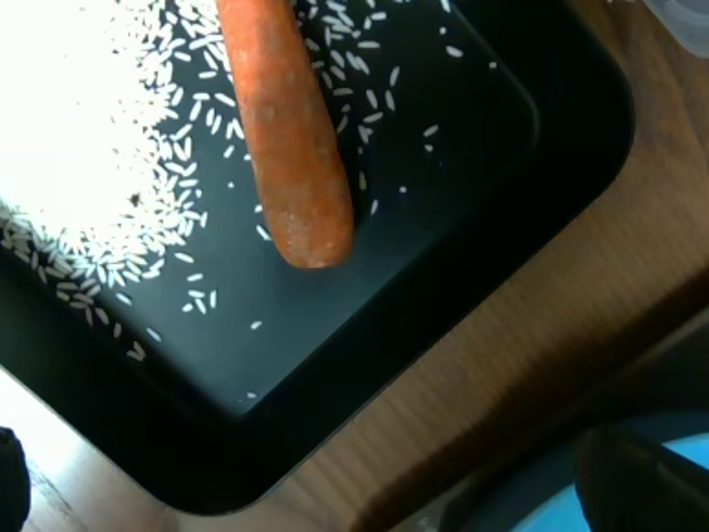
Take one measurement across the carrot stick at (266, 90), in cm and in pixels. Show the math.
Actual size ≈ 2.4 cm
Edges: (237, 97), (314, 79)
Apparent size = √((314 − 237)² + (97 − 79)²) = 79 px
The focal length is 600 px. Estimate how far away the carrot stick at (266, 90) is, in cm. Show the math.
Depth = focal length × actual size ÷ apparent size = 600 × 2.4 ÷ 79 = 18.2 cm
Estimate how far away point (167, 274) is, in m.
0.209
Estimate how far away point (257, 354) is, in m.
0.217
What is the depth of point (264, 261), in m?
0.210
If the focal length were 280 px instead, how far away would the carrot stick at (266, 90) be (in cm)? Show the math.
Depth = focal length × actual size ÷ apparent size = 280 × 2.4 ÷ 79 = 8.5 cm
